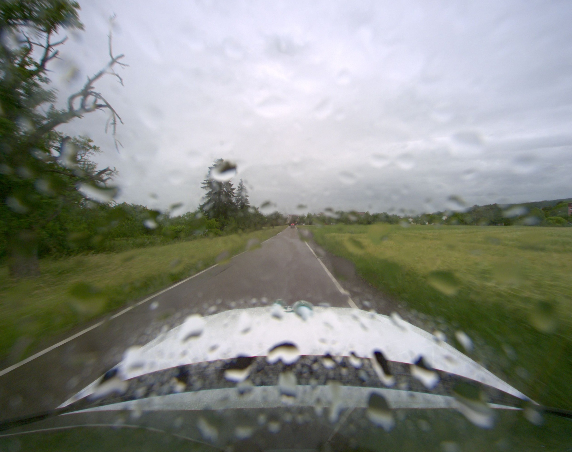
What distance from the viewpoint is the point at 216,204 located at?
53336mm

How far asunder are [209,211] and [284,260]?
4584 cm

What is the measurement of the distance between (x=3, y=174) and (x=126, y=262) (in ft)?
13.0

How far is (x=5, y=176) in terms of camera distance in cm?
616

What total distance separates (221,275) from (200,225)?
111ft

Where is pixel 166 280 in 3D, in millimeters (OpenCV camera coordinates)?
(-3725, 1657, 6480)

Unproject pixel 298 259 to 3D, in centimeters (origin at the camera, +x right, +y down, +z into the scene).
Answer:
(36, 155, 967)

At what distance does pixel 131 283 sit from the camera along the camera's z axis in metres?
5.24

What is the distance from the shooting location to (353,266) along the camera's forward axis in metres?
7.19

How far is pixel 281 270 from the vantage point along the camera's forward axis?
24.0 ft

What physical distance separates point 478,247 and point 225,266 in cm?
995

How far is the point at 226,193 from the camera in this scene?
5259 cm

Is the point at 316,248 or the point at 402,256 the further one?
the point at 316,248

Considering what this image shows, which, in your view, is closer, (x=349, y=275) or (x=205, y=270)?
(x=349, y=275)

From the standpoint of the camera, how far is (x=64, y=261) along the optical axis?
8257 mm

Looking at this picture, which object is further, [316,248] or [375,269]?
[316,248]

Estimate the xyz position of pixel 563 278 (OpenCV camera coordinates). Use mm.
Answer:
(3900, 752, 3048)

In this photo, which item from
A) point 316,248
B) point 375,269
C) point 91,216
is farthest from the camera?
point 91,216

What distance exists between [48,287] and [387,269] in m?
8.67

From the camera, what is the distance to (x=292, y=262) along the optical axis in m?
8.91

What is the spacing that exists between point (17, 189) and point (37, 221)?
3.76ft

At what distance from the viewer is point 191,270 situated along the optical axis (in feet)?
26.7

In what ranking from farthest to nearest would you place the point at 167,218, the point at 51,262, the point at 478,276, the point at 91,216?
1. the point at 167,218
2. the point at 91,216
3. the point at 51,262
4. the point at 478,276
